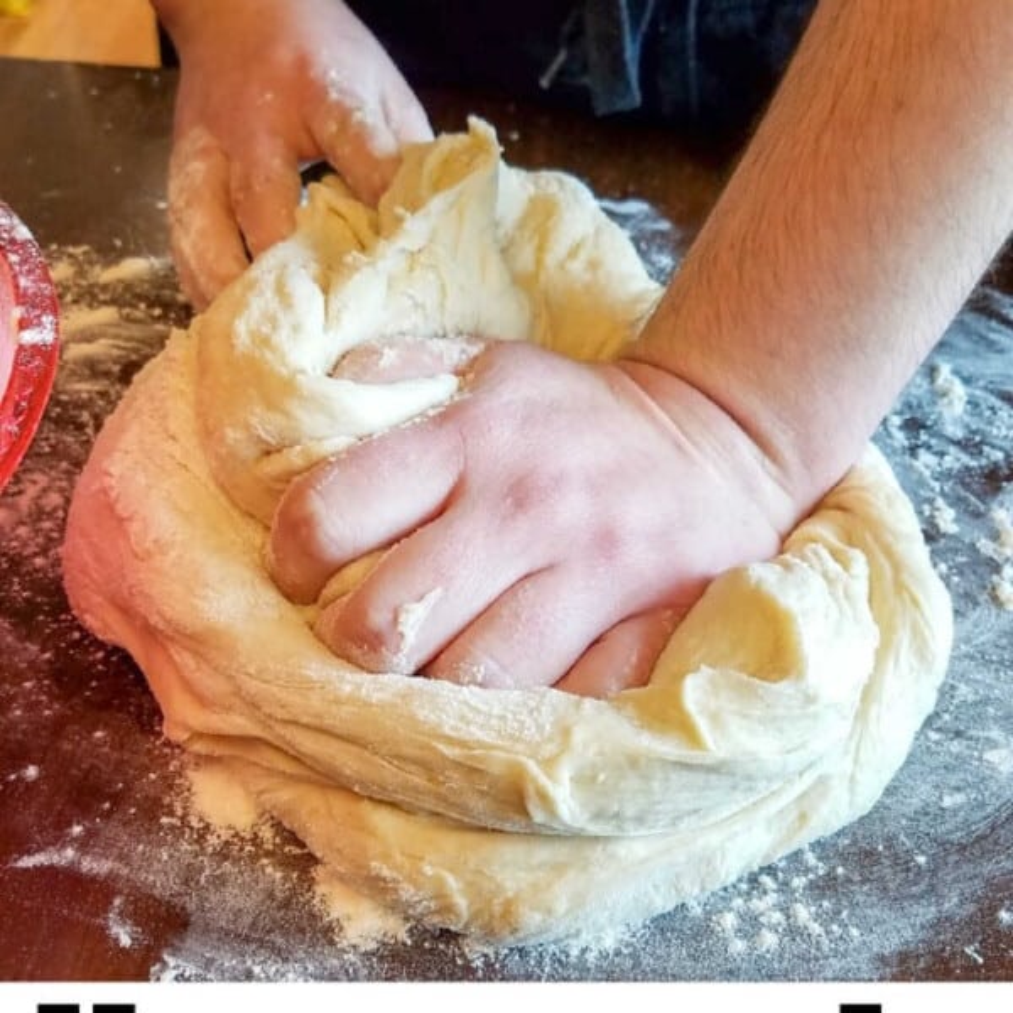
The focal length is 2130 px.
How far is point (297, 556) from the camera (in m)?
0.637
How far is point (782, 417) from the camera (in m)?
0.679
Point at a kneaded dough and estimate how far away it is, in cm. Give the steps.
Position in the image: (449, 750)
Opposite edges: (159, 358), (828, 831)
Apparent span = sqrt((828 - 159)^2 + (831 - 358)^2) = 819 px
Real span ≈ 25.0 cm
Depth = focal length * real span / apparent span = 2130 * 25.0 / 819 = 65.0 cm
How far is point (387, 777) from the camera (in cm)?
61.9
